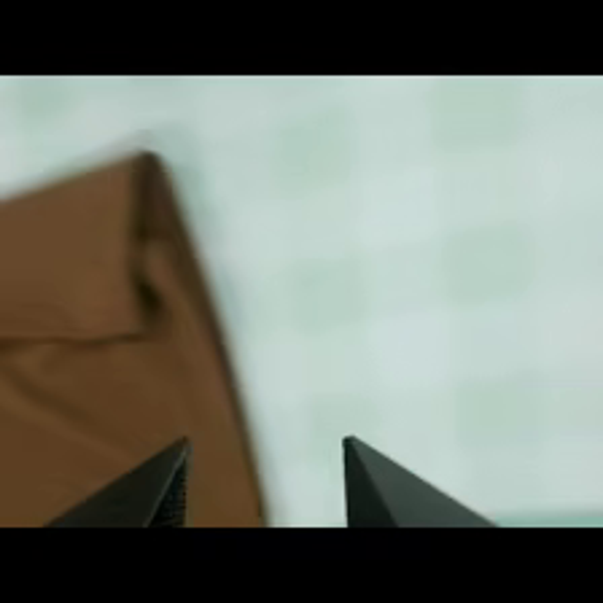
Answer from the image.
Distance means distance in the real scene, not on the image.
distance the spot at pixel (87, 442) to the spot at pixel (216, 380)	4.1 inches.
the spot at pixel (545, 327) camera distance	12.0 inches.
the spot at pixel (216, 380) depth from viewpoint	14.2 inches.
3D distance between the spot at pixel (545, 327) and the spot at pixel (168, 176)	8.6 inches.
the spot at pixel (168, 176) observed depth	14.0 inches.
lens-to-spot at pixel (87, 442) distance	15.7 inches.
the spot at pixel (399, 305) distance to camera	12.8 inches.
the spot at pixel (477, 95) / the spot at pixel (399, 305) distance	4.2 inches.
